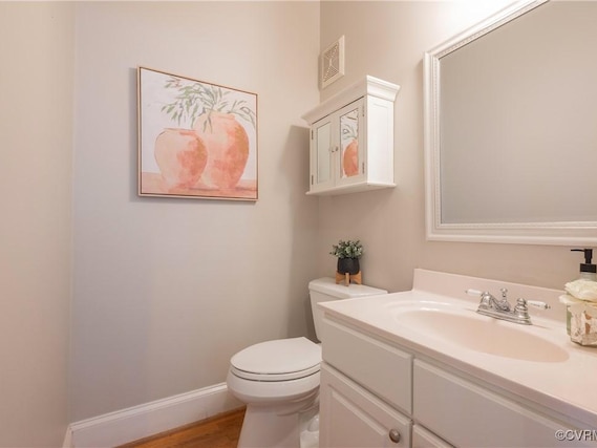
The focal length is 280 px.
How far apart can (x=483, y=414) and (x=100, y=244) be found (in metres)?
1.50

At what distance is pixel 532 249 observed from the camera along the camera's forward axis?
935 mm

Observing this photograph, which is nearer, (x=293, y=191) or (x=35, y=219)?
(x=35, y=219)

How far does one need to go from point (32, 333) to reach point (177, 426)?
109 centimetres

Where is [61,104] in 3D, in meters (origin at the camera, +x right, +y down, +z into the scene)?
(-0.88, -0.44, 0.99)

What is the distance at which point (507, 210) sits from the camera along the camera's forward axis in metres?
1.00

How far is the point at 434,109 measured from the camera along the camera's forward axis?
3.94ft

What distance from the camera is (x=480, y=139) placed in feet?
3.55

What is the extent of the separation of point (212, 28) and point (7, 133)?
1384mm

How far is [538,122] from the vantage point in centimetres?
93

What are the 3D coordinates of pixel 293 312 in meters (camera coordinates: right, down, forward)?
(-0.04, 0.57, 1.82)

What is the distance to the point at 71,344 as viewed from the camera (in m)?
1.21

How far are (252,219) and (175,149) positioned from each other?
0.57 metres

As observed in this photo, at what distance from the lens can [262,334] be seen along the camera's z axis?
171 cm

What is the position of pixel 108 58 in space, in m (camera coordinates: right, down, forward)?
(-0.91, -0.79, 1.29)

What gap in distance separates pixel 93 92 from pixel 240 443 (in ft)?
5.62

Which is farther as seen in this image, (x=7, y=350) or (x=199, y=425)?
(x=199, y=425)

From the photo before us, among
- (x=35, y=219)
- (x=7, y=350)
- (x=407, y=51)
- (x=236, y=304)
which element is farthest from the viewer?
(x=236, y=304)

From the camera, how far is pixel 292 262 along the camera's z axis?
1.82 meters

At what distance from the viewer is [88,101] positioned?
49.1 inches

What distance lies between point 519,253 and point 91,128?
1.79 metres

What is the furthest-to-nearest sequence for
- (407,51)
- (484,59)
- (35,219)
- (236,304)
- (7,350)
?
(236,304) → (407,51) → (484,59) → (35,219) → (7,350)

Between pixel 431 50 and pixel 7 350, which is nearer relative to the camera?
pixel 7 350
